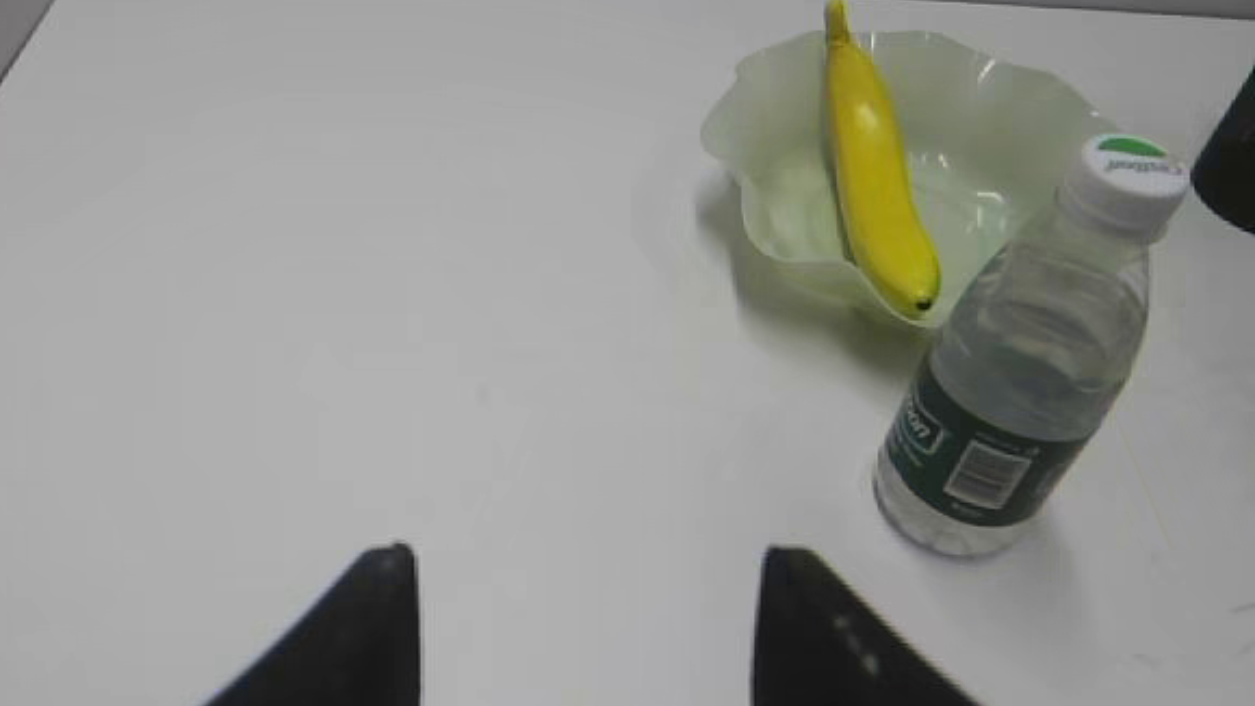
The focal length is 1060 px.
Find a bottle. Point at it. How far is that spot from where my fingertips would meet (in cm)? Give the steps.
Where the fingertips would meet: pixel (585, 652), depth ≈ 12.0 cm
Bottle: pixel (1026, 367), depth ≈ 34.4 cm
Ahead = object depth − fingertip depth = 34.4 − 12.0 = 22.4 cm
Right of the fingertips ≈ 14.6 cm
Down from the fingertips ≈ -2.6 cm
Total distance = √(ahead² + right² + down²) = √(22.4² + 14.6² + (-2.6)²) = 26.9 cm
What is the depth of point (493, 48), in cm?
63.4
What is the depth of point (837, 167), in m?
0.540
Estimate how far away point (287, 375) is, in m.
0.451
